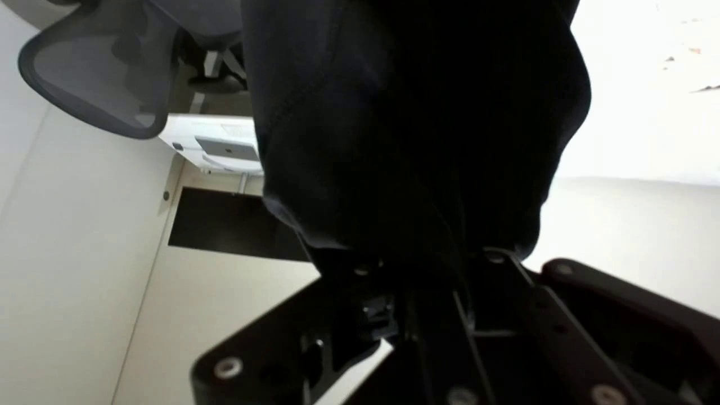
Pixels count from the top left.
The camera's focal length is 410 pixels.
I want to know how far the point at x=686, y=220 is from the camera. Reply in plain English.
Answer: The depth of the point at x=686, y=220 is 2.15 m.
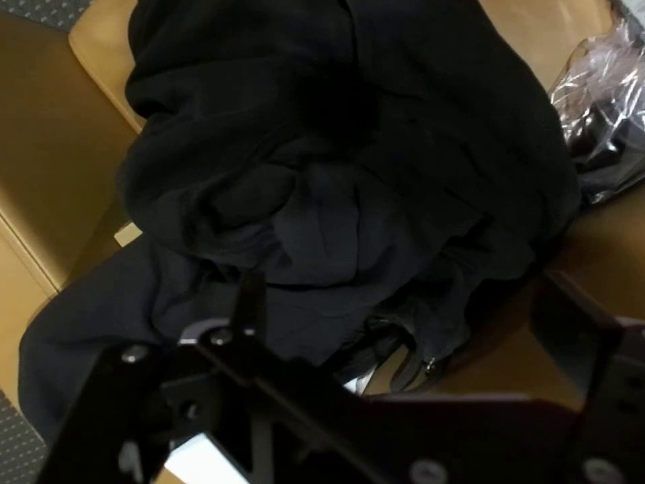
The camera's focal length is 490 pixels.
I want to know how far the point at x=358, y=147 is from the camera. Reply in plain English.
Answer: The depth of the point at x=358, y=147 is 0.35 m.
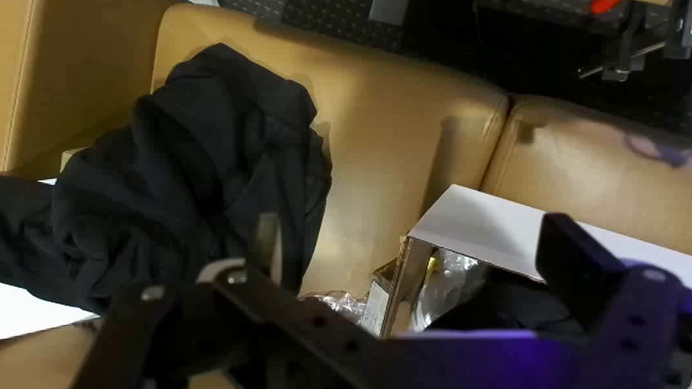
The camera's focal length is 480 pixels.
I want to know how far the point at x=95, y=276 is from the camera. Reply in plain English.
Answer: The depth of the point at x=95, y=276 is 0.55 m.
